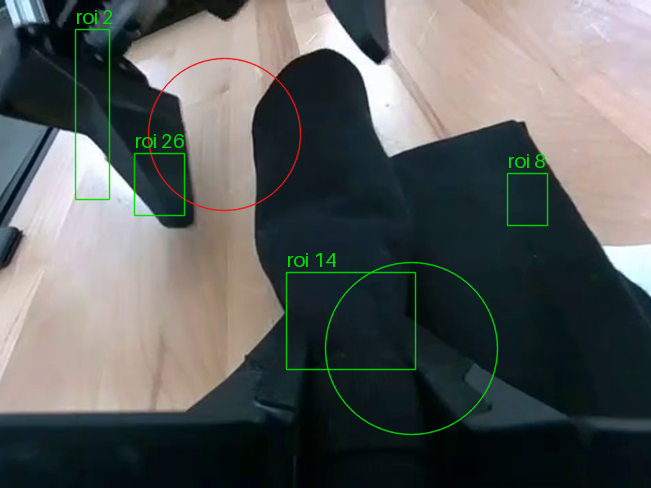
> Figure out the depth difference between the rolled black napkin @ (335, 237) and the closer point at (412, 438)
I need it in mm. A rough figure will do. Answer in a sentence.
Compared with the point at (412, 438), the rolled black napkin @ (335, 237) is farther from the lens by 28 mm.
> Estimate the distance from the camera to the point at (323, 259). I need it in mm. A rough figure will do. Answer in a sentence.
The distance between the lens and the point at (323, 259) is 96 mm.
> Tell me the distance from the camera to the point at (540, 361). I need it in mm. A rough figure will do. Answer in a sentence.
The depth at the point at (540, 361) is 97 mm.
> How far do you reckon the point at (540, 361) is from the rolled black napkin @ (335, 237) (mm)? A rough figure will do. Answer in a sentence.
The straight-line distance between the point at (540, 361) and the rolled black napkin @ (335, 237) is 52 mm.
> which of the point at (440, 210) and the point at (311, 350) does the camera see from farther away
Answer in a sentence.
Of the point at (440, 210) and the point at (311, 350), the one farther from the camera is the point at (440, 210).
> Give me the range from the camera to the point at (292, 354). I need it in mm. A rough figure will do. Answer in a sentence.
Looking through the camera, the point at (292, 354) is about 77 mm away.
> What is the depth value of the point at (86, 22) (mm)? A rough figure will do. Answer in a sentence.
From the viewpoint of this photo, the point at (86, 22) is 163 mm away.
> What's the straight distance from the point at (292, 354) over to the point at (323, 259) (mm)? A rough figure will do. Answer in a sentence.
Measured point to point, the point at (292, 354) and the point at (323, 259) are 26 mm apart.
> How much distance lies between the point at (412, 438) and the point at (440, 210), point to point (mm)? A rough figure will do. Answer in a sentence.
From the point at (412, 438) to the point at (440, 210) it is 73 mm.
